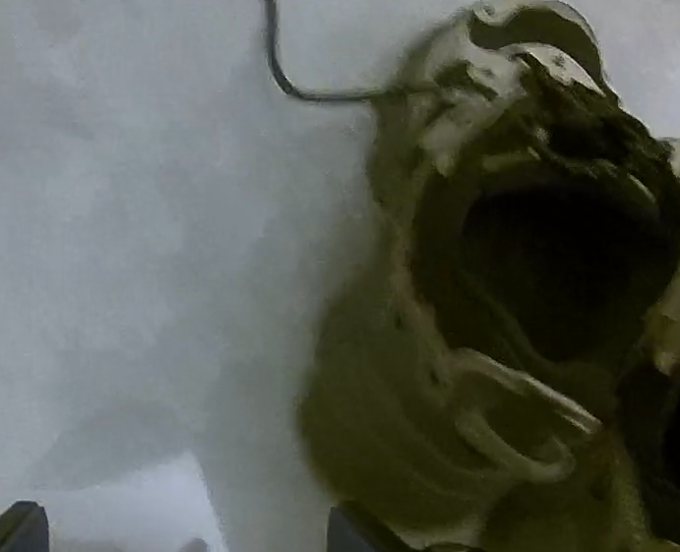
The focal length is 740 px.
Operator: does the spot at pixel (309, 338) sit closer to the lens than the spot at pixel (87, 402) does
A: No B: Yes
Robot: A
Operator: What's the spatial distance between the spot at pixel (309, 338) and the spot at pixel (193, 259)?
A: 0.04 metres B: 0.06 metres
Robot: B
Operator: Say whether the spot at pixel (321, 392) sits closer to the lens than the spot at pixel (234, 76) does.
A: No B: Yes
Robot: B
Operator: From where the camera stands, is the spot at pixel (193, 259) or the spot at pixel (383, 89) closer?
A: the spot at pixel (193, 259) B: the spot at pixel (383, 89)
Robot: A
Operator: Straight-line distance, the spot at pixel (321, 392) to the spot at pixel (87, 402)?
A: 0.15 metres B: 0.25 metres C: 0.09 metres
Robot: C
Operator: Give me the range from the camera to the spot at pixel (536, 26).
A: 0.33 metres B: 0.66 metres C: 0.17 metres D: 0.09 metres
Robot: A
